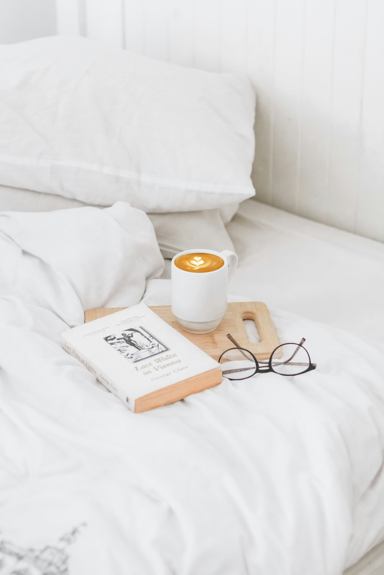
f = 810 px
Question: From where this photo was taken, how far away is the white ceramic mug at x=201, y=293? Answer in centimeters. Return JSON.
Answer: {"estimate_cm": 113.0}

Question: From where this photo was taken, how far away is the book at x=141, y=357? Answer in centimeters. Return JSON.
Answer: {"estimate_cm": 106.7}

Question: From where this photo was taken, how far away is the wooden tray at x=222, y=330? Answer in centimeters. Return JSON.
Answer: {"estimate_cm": 118.0}

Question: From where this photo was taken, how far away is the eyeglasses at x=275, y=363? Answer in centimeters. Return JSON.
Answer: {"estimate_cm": 109.9}

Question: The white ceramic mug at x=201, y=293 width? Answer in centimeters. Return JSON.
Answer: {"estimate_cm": 8.2}

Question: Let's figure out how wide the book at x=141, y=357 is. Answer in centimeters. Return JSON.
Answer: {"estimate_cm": 12.6}

